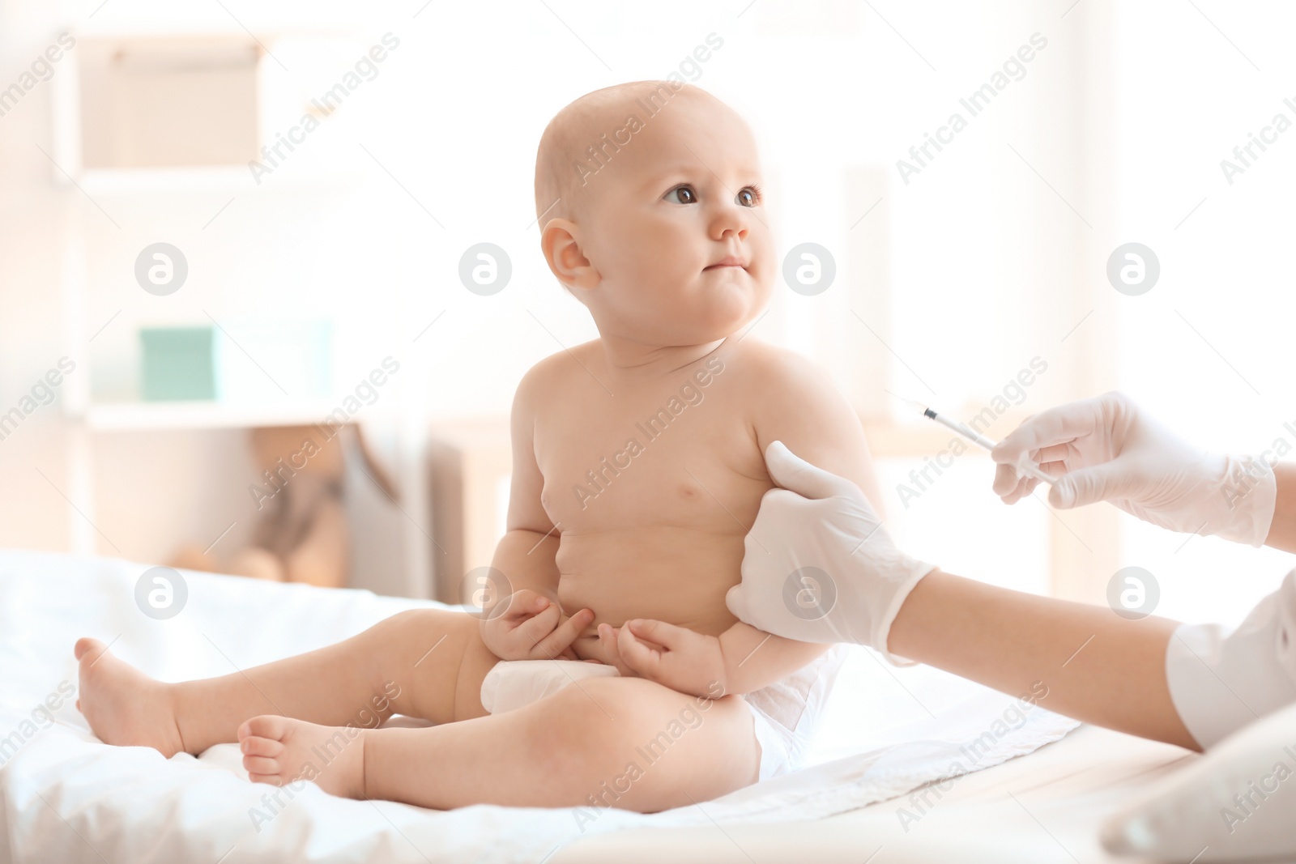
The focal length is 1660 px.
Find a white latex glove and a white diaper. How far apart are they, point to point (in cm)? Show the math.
White latex glove: pixel (1138, 470), depth ~ 97.0 cm
White diaper: pixel (765, 705), depth ~ 96.0 cm
Offset in the image plane ~ 25.7 cm
Depth offset = 97.0 - 96.0 = 1.0 cm
Total distance = sqrt(offset in the image plane**2 + depth offset**2) = sqrt(25.7**2 + 1.0**2) = 25.7 cm
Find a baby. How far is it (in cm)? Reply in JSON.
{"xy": [581, 522], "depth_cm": 100.9}
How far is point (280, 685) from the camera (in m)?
0.986
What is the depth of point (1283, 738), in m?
0.715
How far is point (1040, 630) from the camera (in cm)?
84.9
